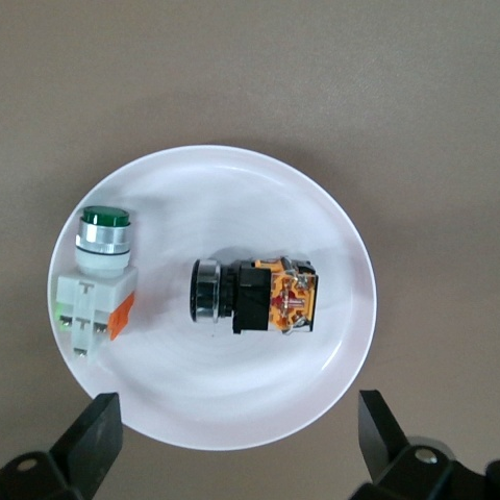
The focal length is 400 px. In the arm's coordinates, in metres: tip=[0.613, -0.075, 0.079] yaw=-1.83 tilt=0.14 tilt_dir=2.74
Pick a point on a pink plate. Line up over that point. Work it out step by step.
Pink plate: at (243, 199)
Where the gripper would land: (247, 334)
Error right in the picture ≈ -0.003 m
Error up in the picture ≈ 0.071 m
Picture right, in the arm's axes = (cos(yaw), sin(yaw)) = (cos(-1.83), sin(-1.83)) = (-0.256, -0.967)
Picture up, in the arm's axes = (-sin(yaw), cos(yaw)) = (0.967, -0.256)
Move = error right × picture right + error up × picture up = -0.003 × (-0.256, -0.967) + 0.071 × (0.967, -0.256) = (0.069, -0.015) m
Target = tip + move = (0.613, -0.075) + (0.069, -0.015) = (0.682, -0.090) m
Distance to move = √(0.069² + (-0.015)²) = 0.071 m
Already lined up (within 0.02 m)? 0.071 ≥ 0.02, so no
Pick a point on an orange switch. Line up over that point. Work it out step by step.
Orange switch: at (254, 296)
Where the gripper would land: (247, 334)
Error right in the picture ≈ 0.004 m
Error up in the picture ≈ 0.022 m
Picture right, in the arm's axes = (cos(yaw), sin(yaw)) = (cos(-1.83), sin(-1.83)) = (-0.256, -0.967)
Picture up, in the arm's axes = (-sin(yaw), cos(yaw)) = (0.967, -0.256)
Move = error right × picture right + error up × picture up = 0.004 × (-0.256, -0.967) + 0.022 × (0.967, -0.256) = (0.020, -0.009) m
Target = tip + move = (0.613, -0.075) + (0.020, -0.009) = (0.633, -0.084) m
Distance to move = √(0.020² + (-0.009)²) = 0.022 m
Already lined up (within 0.02 m)? 0.022 ≥ 0.02, so no
